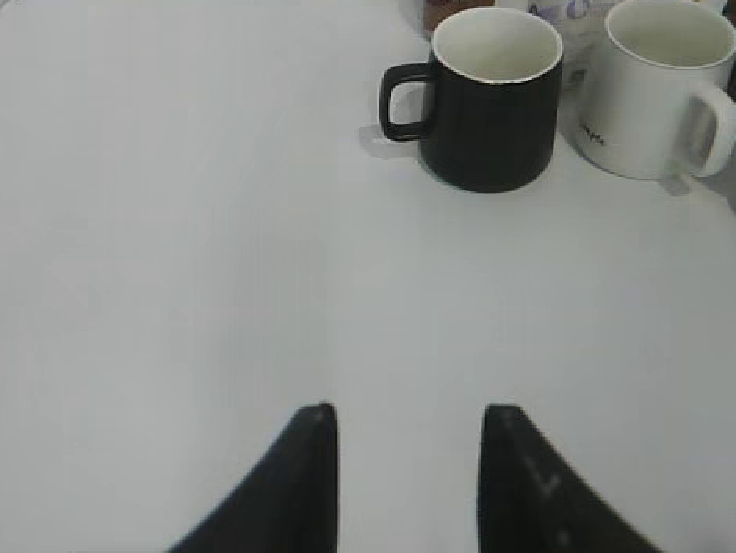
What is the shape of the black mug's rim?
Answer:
Round
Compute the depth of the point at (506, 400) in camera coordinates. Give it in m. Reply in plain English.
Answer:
That's 0.39 m.
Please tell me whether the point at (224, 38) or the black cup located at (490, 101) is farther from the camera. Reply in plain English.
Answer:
It's the point at (224, 38).
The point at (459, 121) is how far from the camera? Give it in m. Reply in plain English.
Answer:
0.45 m from the camera.
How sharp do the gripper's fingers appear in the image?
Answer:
Blurry and out of focus
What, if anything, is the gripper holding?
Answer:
The gripper is not holding anything.
